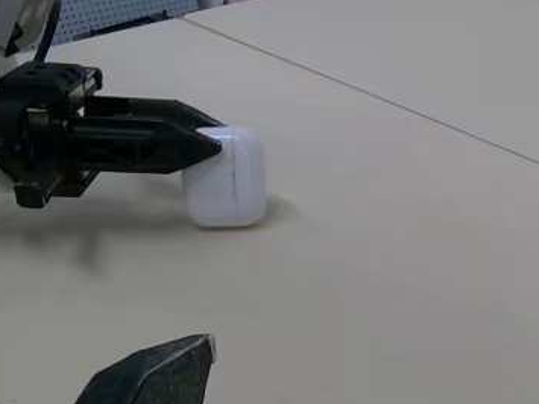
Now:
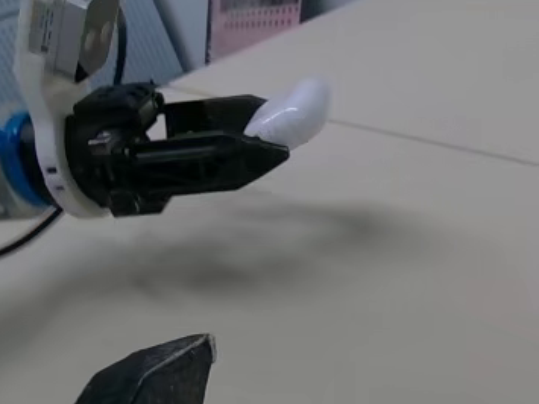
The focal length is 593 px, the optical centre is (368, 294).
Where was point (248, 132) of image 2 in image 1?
moved
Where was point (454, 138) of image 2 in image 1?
[450, 123]
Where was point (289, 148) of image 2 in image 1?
moved
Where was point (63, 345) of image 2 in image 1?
out of view
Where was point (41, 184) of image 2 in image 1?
moved
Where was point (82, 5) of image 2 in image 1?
moved
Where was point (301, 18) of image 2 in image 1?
out of view
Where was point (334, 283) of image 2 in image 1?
[293, 243]
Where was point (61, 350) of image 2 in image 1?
out of view
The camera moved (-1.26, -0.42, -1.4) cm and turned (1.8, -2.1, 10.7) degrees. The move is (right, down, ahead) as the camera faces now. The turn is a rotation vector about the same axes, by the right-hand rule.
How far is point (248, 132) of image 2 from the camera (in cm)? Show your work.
Same point in image 1: it moved, so can't triangulate
Depth by eye ≈ 29.2 cm
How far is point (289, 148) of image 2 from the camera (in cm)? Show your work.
Same point in image 1: it moved, so can't triangulate
Depth by eye ≈ 29.2 cm
